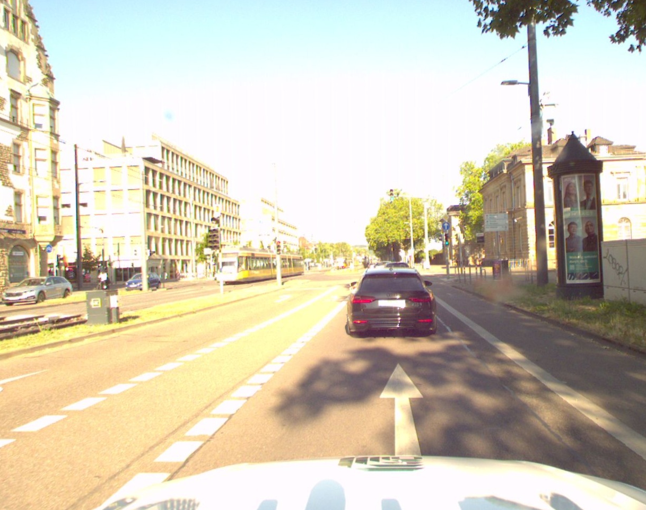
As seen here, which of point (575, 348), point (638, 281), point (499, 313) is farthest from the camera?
point (499, 313)

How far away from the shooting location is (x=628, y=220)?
4670cm

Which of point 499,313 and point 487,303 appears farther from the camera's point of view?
point 487,303

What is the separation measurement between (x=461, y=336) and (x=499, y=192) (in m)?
51.3

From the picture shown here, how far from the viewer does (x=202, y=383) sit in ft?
22.5

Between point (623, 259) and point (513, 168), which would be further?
point (513, 168)

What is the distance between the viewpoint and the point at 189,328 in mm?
12711

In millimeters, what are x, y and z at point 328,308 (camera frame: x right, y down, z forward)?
(258, 1771, 17282)

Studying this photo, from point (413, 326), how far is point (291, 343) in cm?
233

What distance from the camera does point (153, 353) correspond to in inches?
362

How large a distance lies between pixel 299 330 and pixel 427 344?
353cm

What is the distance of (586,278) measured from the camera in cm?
1527

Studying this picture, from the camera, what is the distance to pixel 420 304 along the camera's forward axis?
32.2 ft

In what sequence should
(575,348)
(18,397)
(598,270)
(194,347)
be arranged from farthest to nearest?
(598,270)
(194,347)
(575,348)
(18,397)

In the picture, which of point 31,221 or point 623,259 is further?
point 31,221

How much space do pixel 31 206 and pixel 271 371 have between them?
40.5 m

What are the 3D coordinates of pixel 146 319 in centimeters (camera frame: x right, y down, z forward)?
(-459, 171, 1419)

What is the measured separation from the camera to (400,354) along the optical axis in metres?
8.31

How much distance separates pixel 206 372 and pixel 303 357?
1627 millimetres

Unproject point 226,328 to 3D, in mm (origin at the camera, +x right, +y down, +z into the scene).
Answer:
(-2188, 1725, 12336)

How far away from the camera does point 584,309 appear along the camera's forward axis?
1161cm

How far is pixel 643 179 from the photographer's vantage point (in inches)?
1836

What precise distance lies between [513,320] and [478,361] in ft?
17.2
